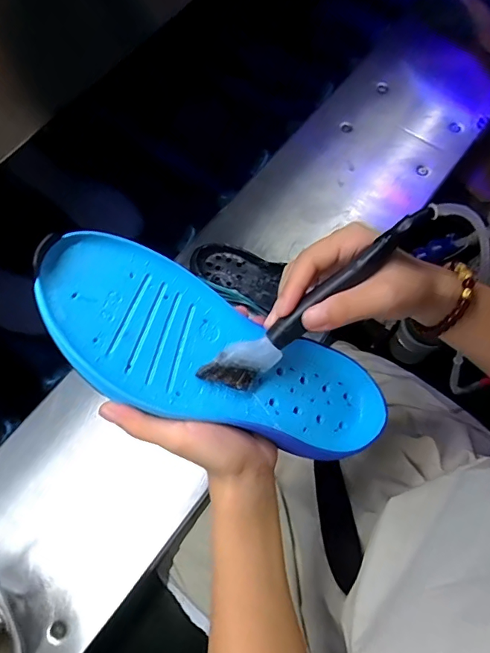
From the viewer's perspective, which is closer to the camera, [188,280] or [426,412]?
[188,280]

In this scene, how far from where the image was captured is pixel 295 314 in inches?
11.04

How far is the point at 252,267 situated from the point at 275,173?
7.15 inches

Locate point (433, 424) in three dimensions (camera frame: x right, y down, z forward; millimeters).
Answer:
(200, 104, 469)

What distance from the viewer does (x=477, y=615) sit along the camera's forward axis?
0.665 feet

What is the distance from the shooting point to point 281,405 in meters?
0.32

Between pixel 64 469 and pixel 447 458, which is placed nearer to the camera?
pixel 447 458

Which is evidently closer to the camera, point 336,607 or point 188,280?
point 188,280

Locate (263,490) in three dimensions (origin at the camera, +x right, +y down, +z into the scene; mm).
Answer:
(13, 111, 300)

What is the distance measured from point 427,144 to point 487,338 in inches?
20.56

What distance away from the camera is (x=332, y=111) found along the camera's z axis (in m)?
0.75

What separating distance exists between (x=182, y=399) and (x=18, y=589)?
0.40 meters

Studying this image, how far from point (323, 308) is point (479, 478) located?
0.551 ft

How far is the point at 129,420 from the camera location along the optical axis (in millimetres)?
272

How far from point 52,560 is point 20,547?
1.58 inches

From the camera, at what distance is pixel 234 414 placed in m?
0.30

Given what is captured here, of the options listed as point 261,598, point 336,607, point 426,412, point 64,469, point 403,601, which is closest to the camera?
point 403,601

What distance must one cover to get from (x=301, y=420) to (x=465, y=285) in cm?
14.9

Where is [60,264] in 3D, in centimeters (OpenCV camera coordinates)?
(-10.7, -3.6, 25.6)

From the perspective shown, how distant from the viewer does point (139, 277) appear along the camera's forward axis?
0.939ft

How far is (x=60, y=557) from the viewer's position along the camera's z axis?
522 mm

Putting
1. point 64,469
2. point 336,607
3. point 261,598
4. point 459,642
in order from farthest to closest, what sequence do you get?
1. point 64,469
2. point 336,607
3. point 261,598
4. point 459,642

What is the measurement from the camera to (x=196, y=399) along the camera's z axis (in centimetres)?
29.0
